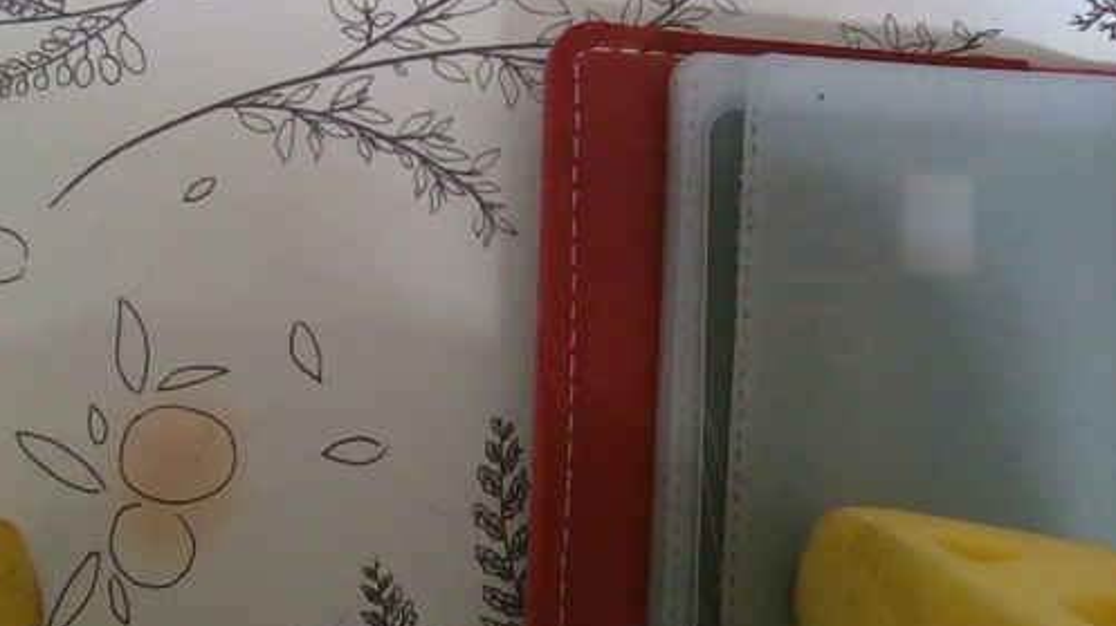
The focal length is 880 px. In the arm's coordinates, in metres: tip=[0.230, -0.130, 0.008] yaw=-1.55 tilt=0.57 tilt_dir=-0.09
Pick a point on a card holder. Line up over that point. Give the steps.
Card holder: pixel (605, 364)
Where the gripper would land: (450, 541)
Gap right in the image ≈ 0.016 m
Gap up in the image ≈ 0.020 m
Image right, in the arm's axes = (cos(yaw), sin(yaw)) = (cos(-1.55), sin(-1.55)) = (0.021, -1.000)
Image up, in the arm's axes = (-sin(yaw), cos(yaw)) = (1.000, 0.021)
Move = gap right · image right + gap up · image up = 0.016 · (0.021, -1.000) + 0.020 · (1.000, 0.021) = (0.020, -0.016) m
New position = tip + move = (0.230, -0.130) + (0.020, -0.016) = (0.250, -0.146) m
Length of the move = √(0.020² + (-0.016)²) = 0.026 m
Lined up before the move (within 0.02 m)? 0.026 ≥ 0.02, so no
